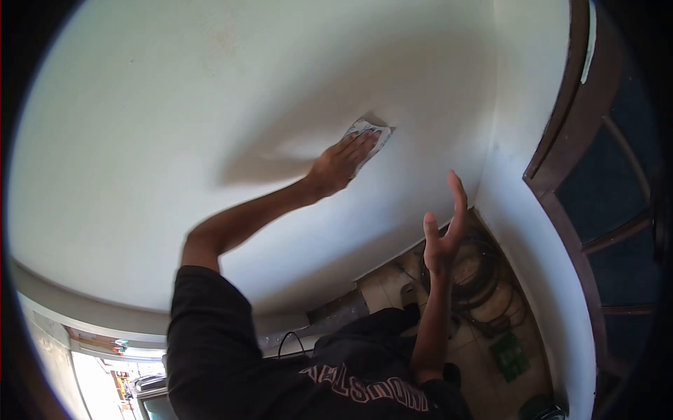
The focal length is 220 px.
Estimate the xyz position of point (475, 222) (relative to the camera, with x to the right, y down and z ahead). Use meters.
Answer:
(0.905, 0.052, 1.217)

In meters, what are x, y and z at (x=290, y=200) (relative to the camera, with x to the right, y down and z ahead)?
(-0.090, -0.025, 0.400)

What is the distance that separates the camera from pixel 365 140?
1.371ft

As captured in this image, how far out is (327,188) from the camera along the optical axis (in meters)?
0.438

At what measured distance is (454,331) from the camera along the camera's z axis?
42.76 inches

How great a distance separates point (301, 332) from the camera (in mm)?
1903

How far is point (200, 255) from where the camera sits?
273 mm

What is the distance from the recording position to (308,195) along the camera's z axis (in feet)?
1.377

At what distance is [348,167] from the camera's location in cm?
44.2

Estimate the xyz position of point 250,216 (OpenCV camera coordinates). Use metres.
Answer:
(-0.148, 0.003, 0.345)

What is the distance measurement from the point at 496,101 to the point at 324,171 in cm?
55.0

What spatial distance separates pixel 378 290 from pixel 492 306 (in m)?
0.810

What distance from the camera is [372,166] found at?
48.6cm

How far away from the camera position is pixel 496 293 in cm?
101.1
